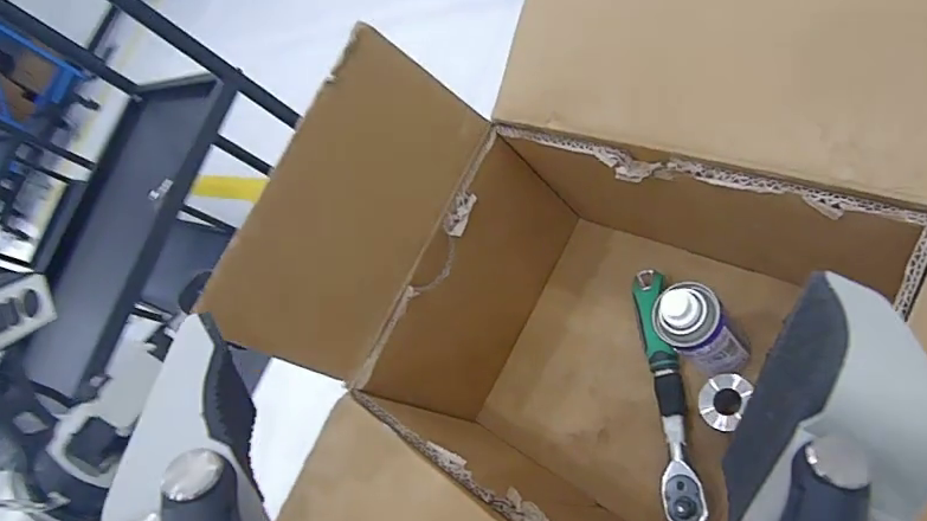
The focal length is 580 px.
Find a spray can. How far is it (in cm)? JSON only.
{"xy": [689, 314], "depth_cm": 35.5}
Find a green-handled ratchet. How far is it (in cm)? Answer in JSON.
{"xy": [683, 501], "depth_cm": 39.9}
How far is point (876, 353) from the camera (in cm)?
7.8
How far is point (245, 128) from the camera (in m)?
2.163
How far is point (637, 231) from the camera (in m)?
0.501
